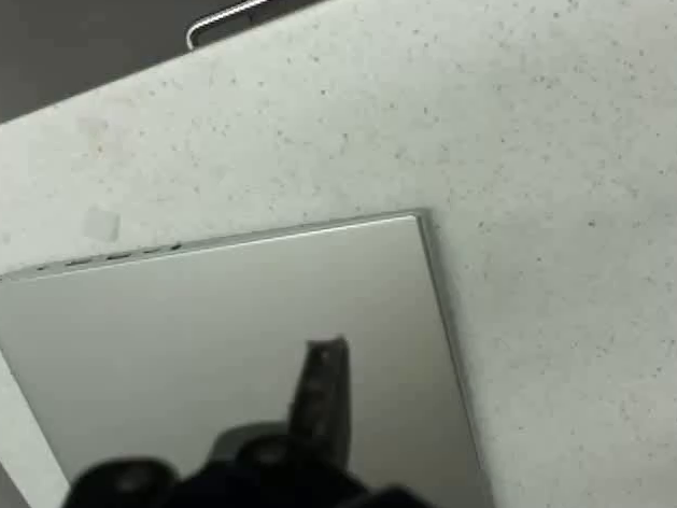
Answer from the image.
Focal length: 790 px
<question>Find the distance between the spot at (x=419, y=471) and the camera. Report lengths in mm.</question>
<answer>Its depth is about 414 millimetres.</answer>
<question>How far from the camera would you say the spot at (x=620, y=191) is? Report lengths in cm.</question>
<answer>33.5 centimetres.</answer>
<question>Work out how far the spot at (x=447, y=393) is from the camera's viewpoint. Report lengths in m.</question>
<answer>Maybe 0.387 metres.</answer>
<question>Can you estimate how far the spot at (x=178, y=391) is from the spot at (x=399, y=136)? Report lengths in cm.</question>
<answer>~18.8 centimetres</answer>
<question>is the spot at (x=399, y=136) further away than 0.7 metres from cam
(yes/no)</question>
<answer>no</answer>
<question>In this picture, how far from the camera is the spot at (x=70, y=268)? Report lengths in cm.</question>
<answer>Depth: 41.5 centimetres.</answer>
